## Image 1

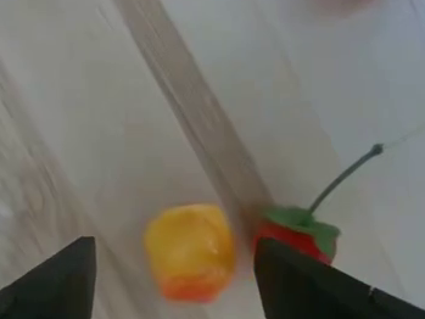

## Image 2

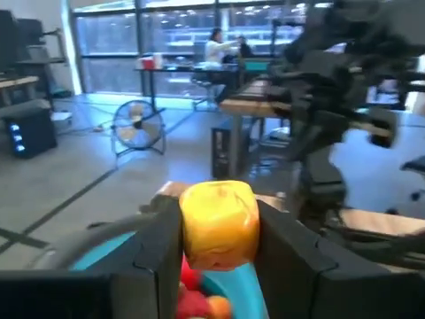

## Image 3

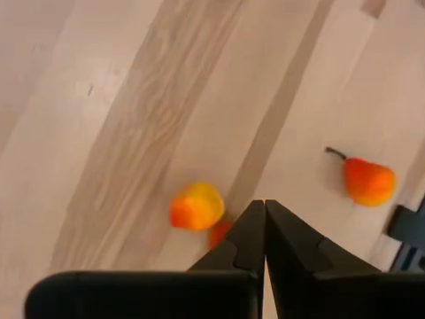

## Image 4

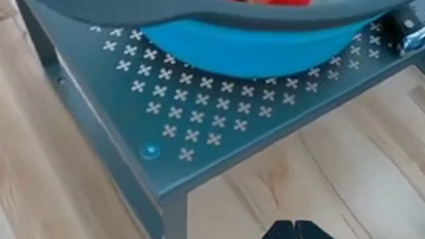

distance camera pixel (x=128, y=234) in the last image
Roughly 0.340 metres from the viewpoint.

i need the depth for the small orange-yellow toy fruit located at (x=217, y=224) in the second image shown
Maybe 0.085 metres.

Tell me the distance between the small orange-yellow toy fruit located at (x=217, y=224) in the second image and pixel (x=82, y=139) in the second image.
Looks like 4.022 metres.

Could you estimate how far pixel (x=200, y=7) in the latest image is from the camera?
The camera is 0.161 metres from pixel (x=200, y=7) in the latest image.

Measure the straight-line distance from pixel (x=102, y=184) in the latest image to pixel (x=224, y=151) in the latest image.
My estimate is 0.169 metres.

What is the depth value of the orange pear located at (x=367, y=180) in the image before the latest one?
About 0.175 metres from the camera.

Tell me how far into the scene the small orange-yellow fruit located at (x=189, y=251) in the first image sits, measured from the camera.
Roughly 0.113 metres.

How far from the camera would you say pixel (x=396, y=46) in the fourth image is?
It's about 0.264 metres away.

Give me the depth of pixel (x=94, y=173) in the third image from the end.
It's 2.815 metres away.

